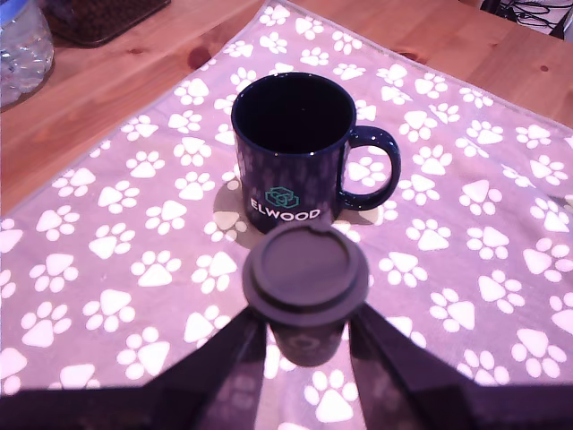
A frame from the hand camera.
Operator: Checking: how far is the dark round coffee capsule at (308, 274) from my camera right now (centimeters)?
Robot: ~10.2cm.
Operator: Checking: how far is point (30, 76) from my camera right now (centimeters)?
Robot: ~41.5cm.
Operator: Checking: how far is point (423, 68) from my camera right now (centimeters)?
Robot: ~44.1cm.
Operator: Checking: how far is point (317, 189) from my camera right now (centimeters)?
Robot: ~27.4cm.
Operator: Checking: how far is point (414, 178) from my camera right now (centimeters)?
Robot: ~35.7cm.
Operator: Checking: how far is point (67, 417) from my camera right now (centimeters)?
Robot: ~5.5cm.
